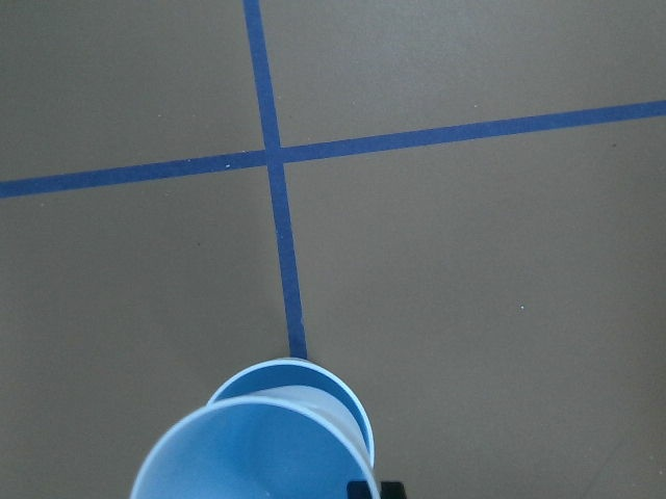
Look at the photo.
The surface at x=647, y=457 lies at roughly 11.6 in from the camera.
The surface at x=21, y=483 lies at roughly 10.8 in from the camera.
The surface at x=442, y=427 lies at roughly 11.4 in from the camera.
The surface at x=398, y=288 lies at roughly 11.6 in from the camera.
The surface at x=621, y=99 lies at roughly 12.1 in from the camera.
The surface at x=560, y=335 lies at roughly 11.7 in from the camera.
